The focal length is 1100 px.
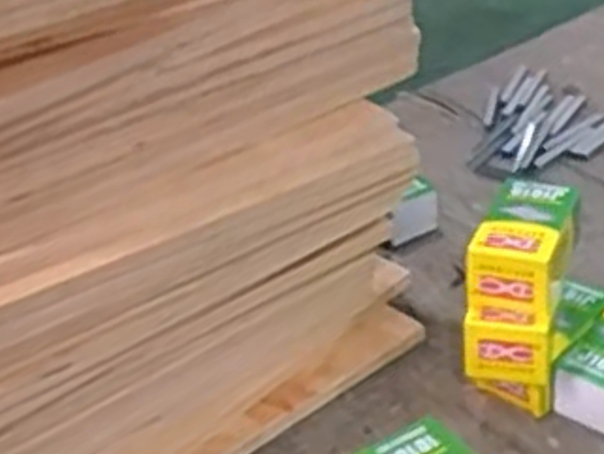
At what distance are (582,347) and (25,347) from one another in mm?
439

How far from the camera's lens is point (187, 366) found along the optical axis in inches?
33.68

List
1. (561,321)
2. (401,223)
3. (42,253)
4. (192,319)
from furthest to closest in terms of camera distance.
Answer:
(401,223), (561,321), (192,319), (42,253)

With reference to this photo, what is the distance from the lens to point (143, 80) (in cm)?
73.8

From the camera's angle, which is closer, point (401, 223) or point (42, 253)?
point (42, 253)

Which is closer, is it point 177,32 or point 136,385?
point 177,32

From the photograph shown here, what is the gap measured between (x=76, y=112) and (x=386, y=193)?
29.0 centimetres

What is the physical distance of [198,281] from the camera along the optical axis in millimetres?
801

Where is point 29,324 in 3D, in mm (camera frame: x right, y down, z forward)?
(-180, 64, 729)

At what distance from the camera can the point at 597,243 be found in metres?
1.087

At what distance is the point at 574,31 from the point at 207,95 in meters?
0.860

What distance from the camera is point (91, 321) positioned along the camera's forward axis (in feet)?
2.478

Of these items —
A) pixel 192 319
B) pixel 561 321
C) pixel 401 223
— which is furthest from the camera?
pixel 401 223

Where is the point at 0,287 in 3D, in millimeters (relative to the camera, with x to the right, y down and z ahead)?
(-196, 39, 720)

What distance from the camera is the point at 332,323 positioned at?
95.3 cm

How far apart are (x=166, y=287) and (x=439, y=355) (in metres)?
0.293

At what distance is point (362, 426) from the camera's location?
2.954 feet

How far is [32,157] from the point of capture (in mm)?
707

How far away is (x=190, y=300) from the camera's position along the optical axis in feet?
2.658

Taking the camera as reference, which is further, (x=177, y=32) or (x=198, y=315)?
(x=198, y=315)

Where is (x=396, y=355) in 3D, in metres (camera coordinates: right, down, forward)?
(0.082, 0.111, 0.962)

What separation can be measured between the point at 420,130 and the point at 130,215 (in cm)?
61.0

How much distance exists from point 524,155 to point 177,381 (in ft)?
1.794
